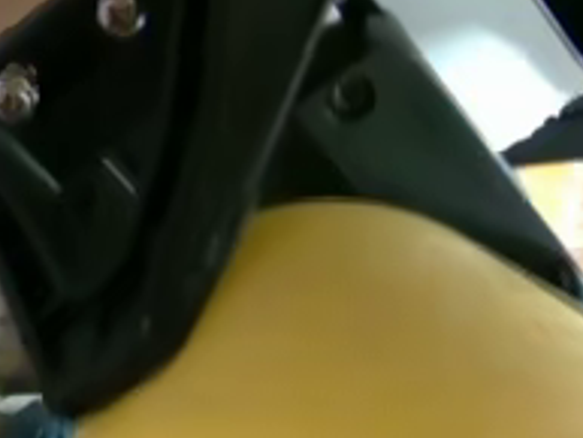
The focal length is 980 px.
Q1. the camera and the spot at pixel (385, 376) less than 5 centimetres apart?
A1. No

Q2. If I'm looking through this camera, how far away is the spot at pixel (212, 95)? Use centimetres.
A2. 10.9 centimetres

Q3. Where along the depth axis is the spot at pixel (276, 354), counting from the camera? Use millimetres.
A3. 82 millimetres

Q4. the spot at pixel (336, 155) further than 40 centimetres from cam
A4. No

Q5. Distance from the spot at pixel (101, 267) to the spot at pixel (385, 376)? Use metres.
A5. 0.037 metres

